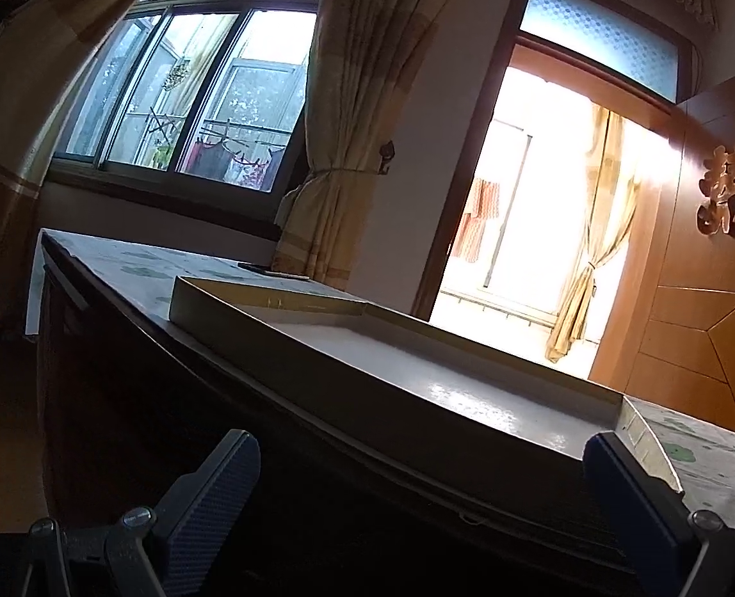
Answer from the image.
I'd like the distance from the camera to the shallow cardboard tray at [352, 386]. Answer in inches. 5.4 in
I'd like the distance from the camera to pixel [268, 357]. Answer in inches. 6.3 in
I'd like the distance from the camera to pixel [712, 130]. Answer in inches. 30.3 in
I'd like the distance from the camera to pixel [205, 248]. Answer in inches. 46.9 in
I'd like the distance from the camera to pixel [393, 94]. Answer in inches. 43.1 in
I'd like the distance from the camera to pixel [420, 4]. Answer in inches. 41.0 in
